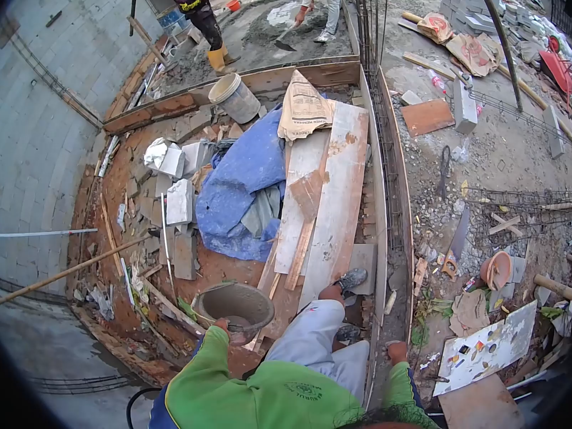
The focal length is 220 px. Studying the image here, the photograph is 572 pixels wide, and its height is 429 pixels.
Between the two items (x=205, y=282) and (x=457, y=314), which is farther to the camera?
(x=205, y=282)

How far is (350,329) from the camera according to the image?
1.156 m

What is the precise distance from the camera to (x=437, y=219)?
1.241 meters

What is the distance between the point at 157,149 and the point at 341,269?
1553 mm

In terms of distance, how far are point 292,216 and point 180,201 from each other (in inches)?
31.06

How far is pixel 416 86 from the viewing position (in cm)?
141.6

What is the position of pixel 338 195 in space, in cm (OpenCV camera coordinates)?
(31.5, -11.1, 128.0)

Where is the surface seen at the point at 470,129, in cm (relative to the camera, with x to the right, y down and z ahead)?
(151.6, -63.0, 122.0)

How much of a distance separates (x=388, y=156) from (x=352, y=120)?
1.114 feet

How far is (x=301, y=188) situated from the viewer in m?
1.239

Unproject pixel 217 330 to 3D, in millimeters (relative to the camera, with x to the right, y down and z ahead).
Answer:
(-202, 350, 564)

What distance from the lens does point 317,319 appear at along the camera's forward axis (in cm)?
66.9

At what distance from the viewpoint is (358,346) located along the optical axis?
740 millimetres

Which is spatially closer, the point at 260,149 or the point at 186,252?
the point at 260,149

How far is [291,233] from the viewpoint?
1301 millimetres

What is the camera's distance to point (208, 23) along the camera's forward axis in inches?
55.44

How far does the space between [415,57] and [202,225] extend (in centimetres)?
244.2

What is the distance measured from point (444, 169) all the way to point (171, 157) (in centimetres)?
201.8

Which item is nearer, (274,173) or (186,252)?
(274,173)

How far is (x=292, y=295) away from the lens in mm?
1268

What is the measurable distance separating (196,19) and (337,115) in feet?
5.617
